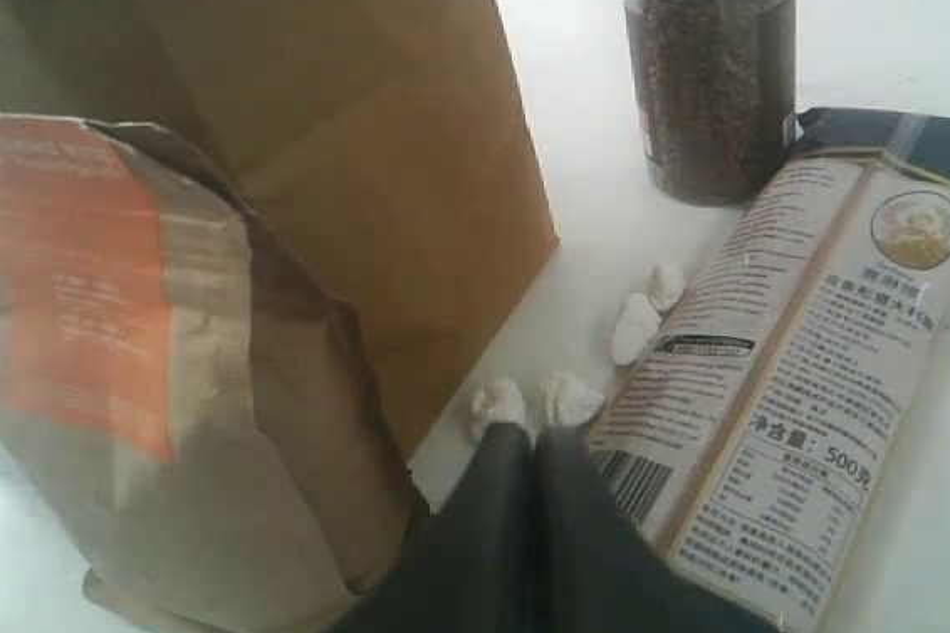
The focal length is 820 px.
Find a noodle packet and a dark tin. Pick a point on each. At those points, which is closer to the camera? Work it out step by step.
Noodle packet: at (794, 368), depth: about 27.8 cm
Dark tin: at (705, 52), depth: about 35.1 cm
Comparison: 27.8 < 35.1
Answer: noodle packet
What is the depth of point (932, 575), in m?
0.24
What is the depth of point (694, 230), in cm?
38.7
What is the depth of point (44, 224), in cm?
20.7
